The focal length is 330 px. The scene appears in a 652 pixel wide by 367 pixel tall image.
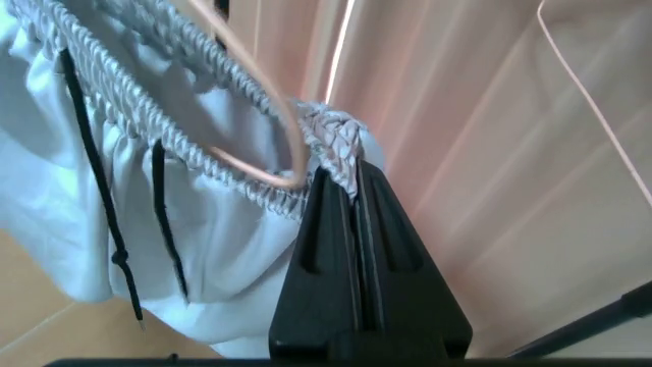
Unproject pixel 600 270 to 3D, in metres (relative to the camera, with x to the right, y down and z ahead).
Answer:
(0.491, 0.150, 0.585)

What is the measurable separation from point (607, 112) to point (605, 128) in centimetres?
2.4

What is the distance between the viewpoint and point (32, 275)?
3.027 feet

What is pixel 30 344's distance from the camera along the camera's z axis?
82.9 centimetres

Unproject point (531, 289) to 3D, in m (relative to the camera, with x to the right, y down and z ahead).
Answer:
(0.430, 0.214, 0.686)

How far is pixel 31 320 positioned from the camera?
2.819ft

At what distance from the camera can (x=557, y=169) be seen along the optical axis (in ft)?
1.688

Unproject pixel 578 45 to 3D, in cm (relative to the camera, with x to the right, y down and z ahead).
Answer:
(31.4, -17.5, 40.6)

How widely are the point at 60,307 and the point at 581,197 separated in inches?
48.10

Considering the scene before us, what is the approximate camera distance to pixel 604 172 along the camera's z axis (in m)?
0.481

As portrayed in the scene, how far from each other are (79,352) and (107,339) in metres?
0.063

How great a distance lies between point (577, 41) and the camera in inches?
15.93

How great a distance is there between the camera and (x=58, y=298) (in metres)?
0.907

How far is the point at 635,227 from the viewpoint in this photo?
50.8cm

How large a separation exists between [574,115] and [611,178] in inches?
4.60

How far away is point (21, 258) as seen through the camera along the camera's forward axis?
94.7 cm
